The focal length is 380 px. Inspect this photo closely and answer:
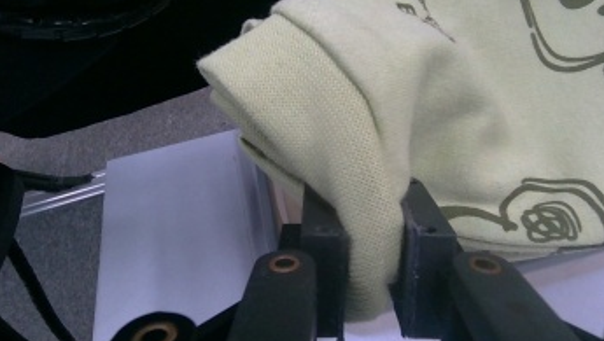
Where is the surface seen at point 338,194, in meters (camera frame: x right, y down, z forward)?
(0.008, 0.005, 0.084)

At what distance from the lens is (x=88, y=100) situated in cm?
108.9

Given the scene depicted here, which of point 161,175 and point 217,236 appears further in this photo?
point 161,175

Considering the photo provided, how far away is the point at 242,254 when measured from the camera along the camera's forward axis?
0.841 feet

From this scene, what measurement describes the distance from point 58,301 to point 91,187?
34.0 centimetres

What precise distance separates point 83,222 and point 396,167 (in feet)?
4.103

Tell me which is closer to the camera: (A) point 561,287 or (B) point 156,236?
(A) point 561,287

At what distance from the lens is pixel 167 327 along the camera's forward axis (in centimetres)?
5.8

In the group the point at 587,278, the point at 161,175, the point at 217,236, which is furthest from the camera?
the point at 161,175

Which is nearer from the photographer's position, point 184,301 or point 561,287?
point 561,287

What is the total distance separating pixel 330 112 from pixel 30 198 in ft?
4.599

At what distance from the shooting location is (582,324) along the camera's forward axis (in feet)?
0.643

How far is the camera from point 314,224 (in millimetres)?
81

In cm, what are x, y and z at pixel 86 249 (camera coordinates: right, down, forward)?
(-59.9, 22.1, 108.8)

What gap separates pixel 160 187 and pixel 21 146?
1.377 m

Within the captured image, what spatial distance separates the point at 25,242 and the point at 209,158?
3.656ft

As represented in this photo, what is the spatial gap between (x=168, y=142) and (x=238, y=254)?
43.36 inches

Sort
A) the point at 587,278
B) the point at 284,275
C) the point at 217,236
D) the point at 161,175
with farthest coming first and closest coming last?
the point at 161,175
the point at 217,236
the point at 587,278
the point at 284,275

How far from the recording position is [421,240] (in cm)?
7.4

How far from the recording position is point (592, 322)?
19.5 cm

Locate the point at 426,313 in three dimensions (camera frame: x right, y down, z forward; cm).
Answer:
(2.6, 3.0, 7.6)

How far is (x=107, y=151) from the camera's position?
1297 millimetres

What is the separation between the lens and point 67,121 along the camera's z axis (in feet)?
3.736
